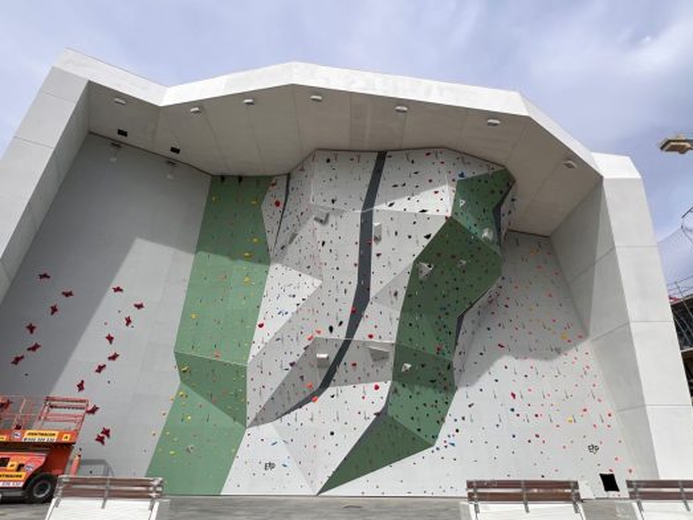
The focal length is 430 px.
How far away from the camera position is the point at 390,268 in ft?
38.5

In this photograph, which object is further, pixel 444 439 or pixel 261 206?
pixel 261 206

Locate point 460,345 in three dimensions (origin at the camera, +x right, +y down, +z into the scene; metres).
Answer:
(3.41, 2.56, 13.13)

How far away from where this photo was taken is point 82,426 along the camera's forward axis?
34.0 feet

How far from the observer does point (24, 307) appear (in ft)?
35.3

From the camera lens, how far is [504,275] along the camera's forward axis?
50.2 ft

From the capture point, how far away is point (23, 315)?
10.7 metres

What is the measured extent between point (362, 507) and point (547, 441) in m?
7.10

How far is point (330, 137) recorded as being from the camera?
12538 mm

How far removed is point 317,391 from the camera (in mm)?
11319

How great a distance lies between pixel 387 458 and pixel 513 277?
25.8 feet

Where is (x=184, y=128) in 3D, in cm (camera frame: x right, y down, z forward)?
(-473, -386, 1257)

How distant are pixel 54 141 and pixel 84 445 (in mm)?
7411

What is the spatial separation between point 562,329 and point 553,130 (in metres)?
6.62

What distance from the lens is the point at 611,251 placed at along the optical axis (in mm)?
13310

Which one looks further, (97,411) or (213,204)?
(213,204)

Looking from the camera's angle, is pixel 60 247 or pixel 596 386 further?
pixel 596 386

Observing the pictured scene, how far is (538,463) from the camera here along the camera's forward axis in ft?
40.2

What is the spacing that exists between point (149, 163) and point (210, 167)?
1.87 meters

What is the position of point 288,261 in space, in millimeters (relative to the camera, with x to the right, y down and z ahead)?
(-1726, 56, 12783)

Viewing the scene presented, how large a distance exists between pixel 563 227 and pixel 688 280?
16.4 metres
